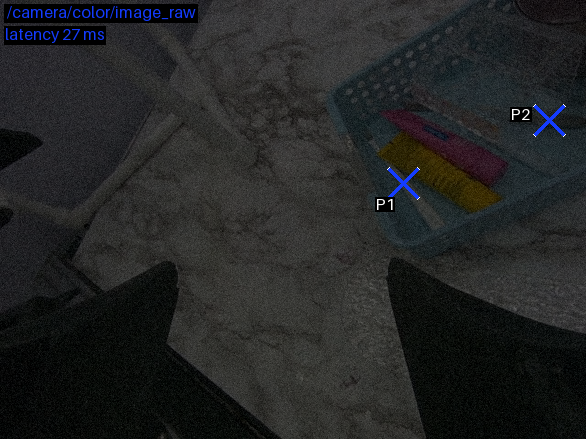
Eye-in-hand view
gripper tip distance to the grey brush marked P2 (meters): 0.353
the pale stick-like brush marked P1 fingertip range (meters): 0.297
